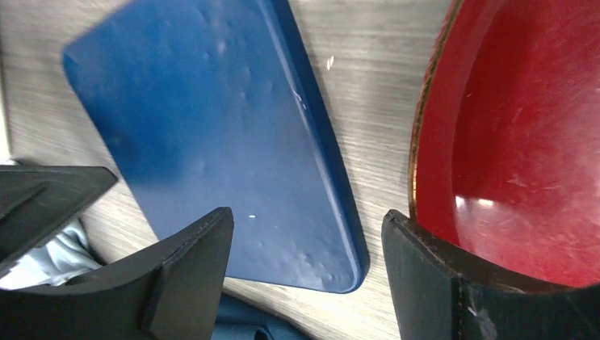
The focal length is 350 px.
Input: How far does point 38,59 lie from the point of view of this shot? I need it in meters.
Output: 0.273
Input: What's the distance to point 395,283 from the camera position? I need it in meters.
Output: 0.124
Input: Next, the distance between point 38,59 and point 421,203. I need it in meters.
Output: 0.302
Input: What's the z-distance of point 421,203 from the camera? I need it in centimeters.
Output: 12.9
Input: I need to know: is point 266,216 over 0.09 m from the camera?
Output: yes
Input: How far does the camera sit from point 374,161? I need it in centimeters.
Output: 16.0
